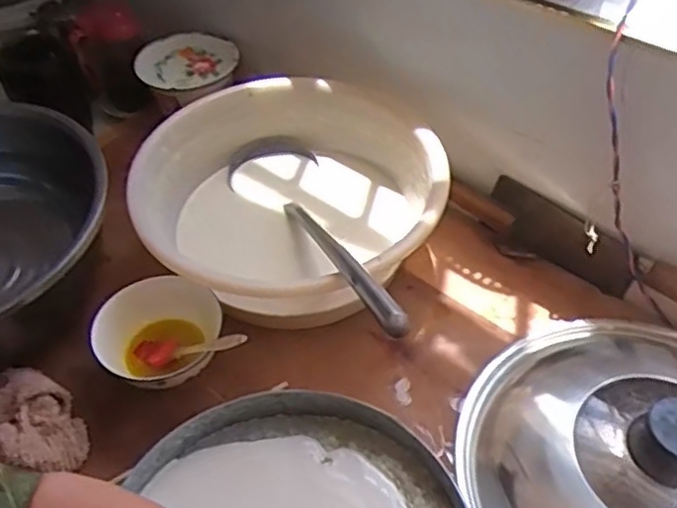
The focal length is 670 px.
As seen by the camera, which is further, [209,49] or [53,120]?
[209,49]

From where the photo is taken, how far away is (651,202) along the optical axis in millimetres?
693

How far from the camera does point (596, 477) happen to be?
0.685 m

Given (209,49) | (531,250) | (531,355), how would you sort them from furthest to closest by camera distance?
(209,49) → (531,250) → (531,355)

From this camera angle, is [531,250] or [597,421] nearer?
[597,421]

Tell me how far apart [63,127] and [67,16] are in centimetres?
45.9

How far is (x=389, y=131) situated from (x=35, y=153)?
0.470m

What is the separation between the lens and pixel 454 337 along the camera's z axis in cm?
77.6

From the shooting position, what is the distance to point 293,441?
67.3 centimetres

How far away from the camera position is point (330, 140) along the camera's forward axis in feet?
3.112

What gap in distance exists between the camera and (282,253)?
0.853 metres

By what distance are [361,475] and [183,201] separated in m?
0.458

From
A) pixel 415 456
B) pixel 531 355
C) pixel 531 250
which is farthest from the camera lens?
pixel 531 250

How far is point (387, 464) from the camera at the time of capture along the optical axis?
658 millimetres

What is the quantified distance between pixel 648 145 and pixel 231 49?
0.637 m

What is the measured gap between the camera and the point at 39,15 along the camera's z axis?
4.181 feet

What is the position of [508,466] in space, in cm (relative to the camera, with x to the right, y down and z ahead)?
(17.9, 22.5, 71.3)

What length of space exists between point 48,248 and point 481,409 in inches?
22.14

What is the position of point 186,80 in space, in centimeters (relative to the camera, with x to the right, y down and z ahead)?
(-22.8, -26.0, 101.1)

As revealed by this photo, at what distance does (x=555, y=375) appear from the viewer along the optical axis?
710 millimetres

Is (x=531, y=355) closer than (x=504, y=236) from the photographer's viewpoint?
Yes

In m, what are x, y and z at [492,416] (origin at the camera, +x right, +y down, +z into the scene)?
(0.162, 0.171, 0.708)

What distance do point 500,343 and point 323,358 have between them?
0.201m
